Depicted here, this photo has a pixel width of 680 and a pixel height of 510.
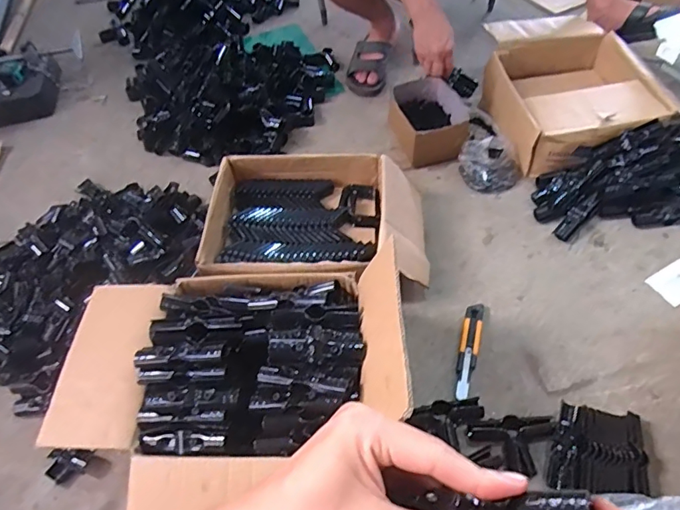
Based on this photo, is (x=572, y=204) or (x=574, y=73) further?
(x=574, y=73)

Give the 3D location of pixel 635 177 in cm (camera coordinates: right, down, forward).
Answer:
(59.1, -15.5, 99.1)

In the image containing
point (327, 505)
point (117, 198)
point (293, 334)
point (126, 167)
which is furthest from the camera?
point (126, 167)

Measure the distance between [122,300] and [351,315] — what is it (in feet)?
1.22

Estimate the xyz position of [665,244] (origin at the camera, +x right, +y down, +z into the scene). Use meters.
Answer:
(0.633, -0.020, 0.965)

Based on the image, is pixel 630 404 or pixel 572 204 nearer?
pixel 630 404

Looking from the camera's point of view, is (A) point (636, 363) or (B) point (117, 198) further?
(B) point (117, 198)

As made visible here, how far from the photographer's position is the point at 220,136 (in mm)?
1216

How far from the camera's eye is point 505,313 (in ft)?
2.98

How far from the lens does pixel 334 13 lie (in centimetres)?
152.7

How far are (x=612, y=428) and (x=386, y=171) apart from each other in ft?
1.86

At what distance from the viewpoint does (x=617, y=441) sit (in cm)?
72.9

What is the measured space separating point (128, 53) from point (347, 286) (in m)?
1.18

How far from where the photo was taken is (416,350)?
87.9 centimetres

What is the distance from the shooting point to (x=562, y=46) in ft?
3.96

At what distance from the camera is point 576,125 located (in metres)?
1.00

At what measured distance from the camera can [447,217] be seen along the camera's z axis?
3.490 feet

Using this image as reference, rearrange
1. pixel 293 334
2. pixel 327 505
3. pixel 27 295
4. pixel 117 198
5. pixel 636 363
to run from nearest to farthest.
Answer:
pixel 327 505
pixel 293 334
pixel 636 363
pixel 27 295
pixel 117 198

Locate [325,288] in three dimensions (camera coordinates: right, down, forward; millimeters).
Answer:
(-24, 53, 782)

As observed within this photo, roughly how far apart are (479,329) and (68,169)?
40.96 inches

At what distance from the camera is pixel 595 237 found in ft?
3.25

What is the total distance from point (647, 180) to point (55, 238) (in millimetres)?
1207

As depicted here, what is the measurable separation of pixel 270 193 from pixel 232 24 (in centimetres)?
80.8
